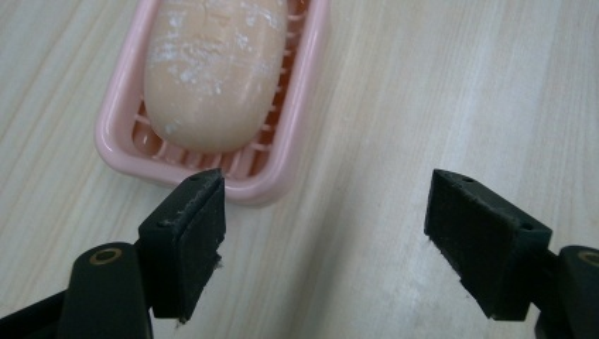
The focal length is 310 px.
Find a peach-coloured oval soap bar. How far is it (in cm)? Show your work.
Position in the image: (216, 38)
Opposite edges: (144, 76), (279, 76)
Apparent span = 279 - 144 = 135 px
True span ~ 5.5 cm
Distance from the camera = focal length * true span / apparent span = 310 * 5.5 / 135 = 12.6 cm
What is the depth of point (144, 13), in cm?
14.6
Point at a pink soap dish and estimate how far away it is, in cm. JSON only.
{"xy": [271, 174], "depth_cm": 12.6}
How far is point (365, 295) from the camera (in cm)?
14.6
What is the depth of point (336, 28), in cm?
17.1
